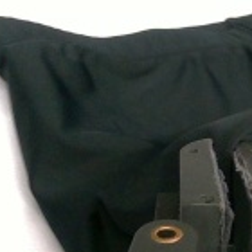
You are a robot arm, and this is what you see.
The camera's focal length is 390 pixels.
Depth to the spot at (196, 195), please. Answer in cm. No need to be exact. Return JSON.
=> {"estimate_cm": 8}
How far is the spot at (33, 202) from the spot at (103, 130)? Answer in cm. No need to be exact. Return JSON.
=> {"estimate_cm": 4}
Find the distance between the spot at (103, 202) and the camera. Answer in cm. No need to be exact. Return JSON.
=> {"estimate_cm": 15}
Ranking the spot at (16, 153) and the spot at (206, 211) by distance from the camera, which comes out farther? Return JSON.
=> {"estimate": "spot at (16, 153)"}
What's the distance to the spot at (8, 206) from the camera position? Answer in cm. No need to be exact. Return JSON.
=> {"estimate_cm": 16}
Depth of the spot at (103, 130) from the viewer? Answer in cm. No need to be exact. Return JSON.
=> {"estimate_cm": 18}
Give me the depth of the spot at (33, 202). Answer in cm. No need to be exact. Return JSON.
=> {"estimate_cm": 16}
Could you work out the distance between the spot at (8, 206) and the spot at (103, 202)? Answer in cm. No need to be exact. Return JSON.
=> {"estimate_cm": 4}
